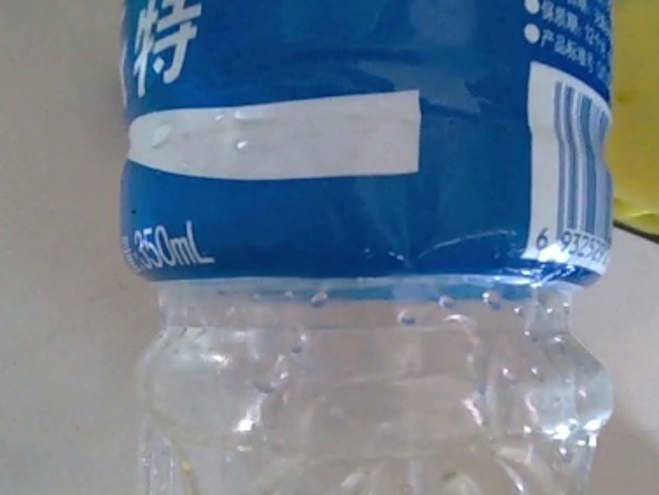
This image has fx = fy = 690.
Report the depth difference of point x=117, y=154 with respect to point x=582, y=25. [cm] Roughly is fine. Reply in plain English.

The front-to-back separation from point x=582, y=25 back to point x=117, y=154 is 17 centimeters.

I want to know how far point x=90, y=303 is from the camera. [cm] Roughly is fine. Reply in plain English.

Point x=90, y=303 sits 22 centimeters from the camera.

Tell me the distance from the viewpoint to point x=626, y=492. [cm] Roughly is fine. Reply in plain English.

Seen from the camera, point x=626, y=492 lies at a depth of 31 centimeters.

How far away from the viewer does point x=645, y=184 sit in cm? Roughly is fine. Reply in plain English.

The camera is separated from point x=645, y=184 by 14 centimeters.

Please tell me the depth of point x=455, y=315 as seen from the camera. [cm] Roughly is fine. Reply in plain English.

Seen from the camera, point x=455, y=315 lies at a depth of 6 centimeters.

Does point x=537, y=245 sit beyond the 4 centimeters mark from the camera? Yes or no?

yes

Estimate the true distance between point x=582, y=25 and point x=117, y=154. [cm] Roughly is fine. Reply in plain English.

The segment joining point x=582, y=25 and point x=117, y=154 has a length of 20 centimeters.

